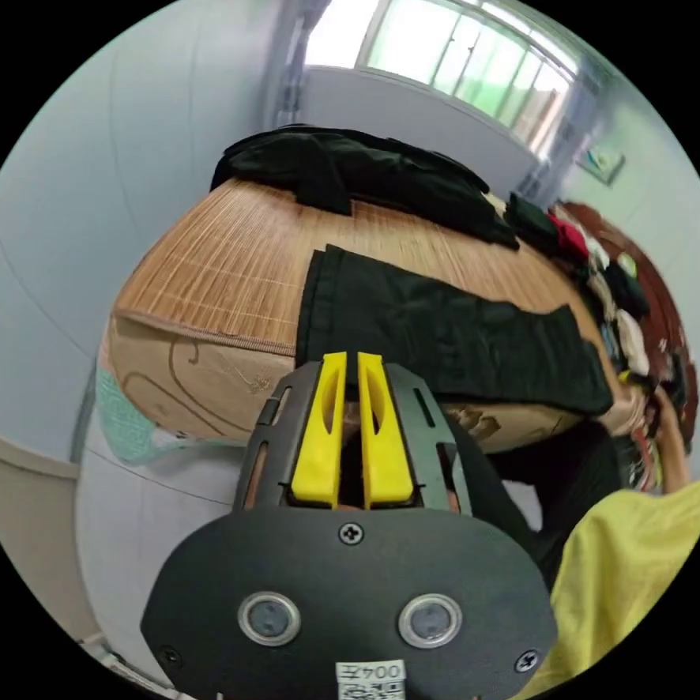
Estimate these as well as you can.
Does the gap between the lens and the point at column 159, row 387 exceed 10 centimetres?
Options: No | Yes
Yes
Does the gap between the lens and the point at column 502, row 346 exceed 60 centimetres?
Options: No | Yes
No
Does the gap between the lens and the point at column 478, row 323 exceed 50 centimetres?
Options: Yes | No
No
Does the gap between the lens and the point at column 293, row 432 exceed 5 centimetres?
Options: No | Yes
Yes
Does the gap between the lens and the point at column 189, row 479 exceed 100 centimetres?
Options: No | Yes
No
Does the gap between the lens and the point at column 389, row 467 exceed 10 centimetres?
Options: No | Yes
No
